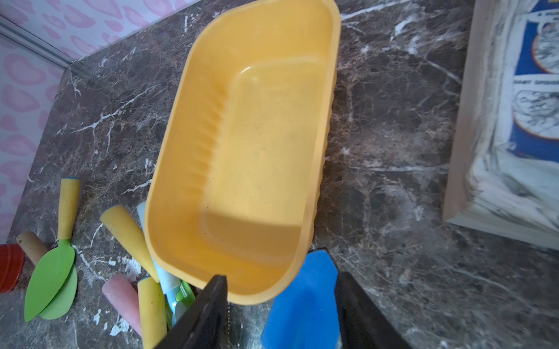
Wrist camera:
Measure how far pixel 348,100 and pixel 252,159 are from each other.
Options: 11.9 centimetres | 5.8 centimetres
11.9 centimetres
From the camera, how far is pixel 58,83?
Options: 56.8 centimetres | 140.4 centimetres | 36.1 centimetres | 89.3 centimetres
56.8 centimetres
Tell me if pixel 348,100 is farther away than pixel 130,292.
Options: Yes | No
No
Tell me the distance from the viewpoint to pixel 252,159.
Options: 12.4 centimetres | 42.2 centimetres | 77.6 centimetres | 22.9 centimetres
22.9 centimetres
